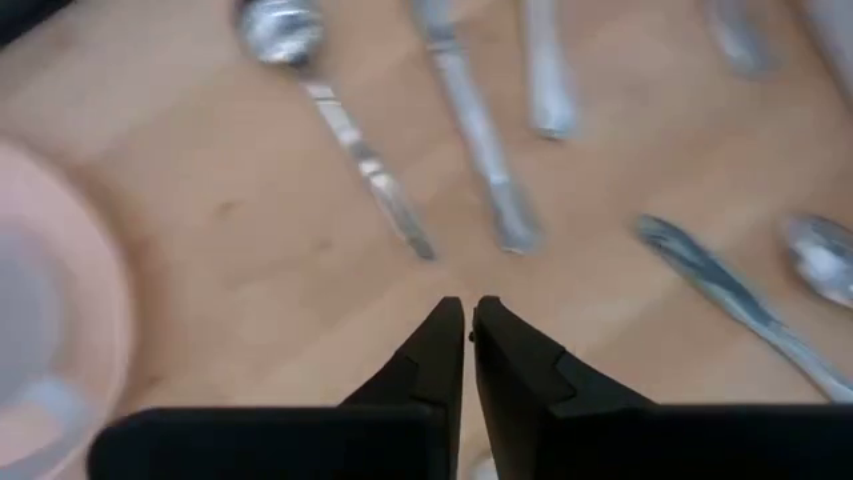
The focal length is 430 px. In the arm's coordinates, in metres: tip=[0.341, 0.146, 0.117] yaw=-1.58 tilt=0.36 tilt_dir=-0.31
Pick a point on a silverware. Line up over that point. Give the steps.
Silverware: at (476, 138)
Spot straight below the gripper: (425, 279)
Offset right in the picture ≈ 0.026 m
Offset up in the picture ≈ 0.074 m
Picture right, in the arm's axes = (cos(yaw), sin(yaw)) = (cos(-1.58), sin(-1.58)) = (-0.009, -1.000)
Picture up, in the arm's axes = (-sin(yaw), cos(yaw)) = (1.000, -0.009)
Move = offset right · picture right + offset up · picture up = 0.026 · (-0.009, -1.000) + 0.074 · (1.000, -0.009) = (0.074, -0.027) m
Goal = tip + move = (0.341, 0.146) + (0.074, -0.027) = (0.415, 0.119) m
Distance to move = √(0.074² + (-0.027)²) = 0.079 m
Lined up to begin with (within 0.02 m)? 0.079 ≥ 0.02, so no
